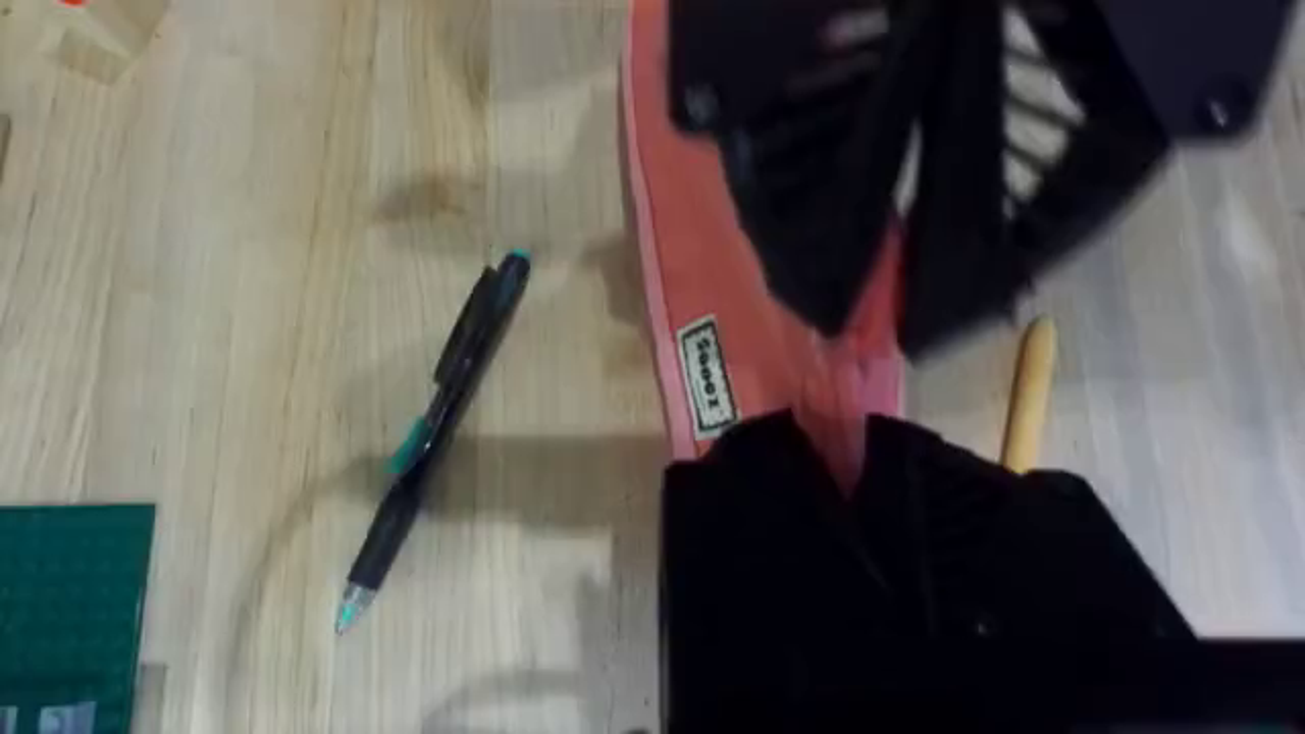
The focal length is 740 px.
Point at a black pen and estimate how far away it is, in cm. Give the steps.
Position in the image: (500, 286)
Edge pixels: (337, 630), (515, 252)
Span in pixels = √((515 − 337)² + (630 − 252)²) = 418 px
Actual span ≈ 14.5 cm
Depth = focal length × actual span / span in pixels = 740 × 14.5 / 418 = 25.7 cm
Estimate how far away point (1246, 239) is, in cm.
29.8
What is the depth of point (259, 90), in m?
0.294
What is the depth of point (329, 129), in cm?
29.1
